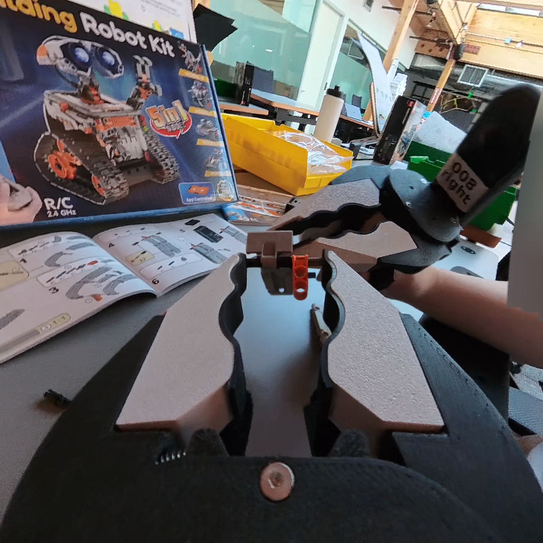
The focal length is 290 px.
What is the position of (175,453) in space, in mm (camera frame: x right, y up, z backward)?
(-22, -42, -65)

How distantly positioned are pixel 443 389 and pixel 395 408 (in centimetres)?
1.4

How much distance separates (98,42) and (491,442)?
463 mm

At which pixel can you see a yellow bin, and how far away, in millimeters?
[277, 157], 650 millimeters

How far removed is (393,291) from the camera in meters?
0.288

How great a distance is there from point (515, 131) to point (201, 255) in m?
0.305

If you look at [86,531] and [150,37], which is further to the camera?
[150,37]

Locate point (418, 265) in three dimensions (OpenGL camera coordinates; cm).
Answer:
(10.0, 0.4, -18.9)

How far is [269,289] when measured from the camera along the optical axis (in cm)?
16.7

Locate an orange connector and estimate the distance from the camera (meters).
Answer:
(300, 277), 0.138 meters

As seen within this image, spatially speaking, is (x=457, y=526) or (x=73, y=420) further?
(x=73, y=420)

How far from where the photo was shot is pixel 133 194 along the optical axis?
1.146ft

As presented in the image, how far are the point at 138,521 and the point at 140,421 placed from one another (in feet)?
0.070

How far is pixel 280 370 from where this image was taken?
24.4 cm

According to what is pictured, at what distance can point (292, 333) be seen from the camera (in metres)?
0.285

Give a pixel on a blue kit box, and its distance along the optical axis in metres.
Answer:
(85, 116), 0.321 metres

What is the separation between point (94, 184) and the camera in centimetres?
32.3

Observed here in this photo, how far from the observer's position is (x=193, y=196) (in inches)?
15.81

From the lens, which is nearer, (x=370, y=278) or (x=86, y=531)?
(x=86, y=531)

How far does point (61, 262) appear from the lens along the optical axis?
0.895 feet

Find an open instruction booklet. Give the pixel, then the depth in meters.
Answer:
[66,283], 0.255 meters
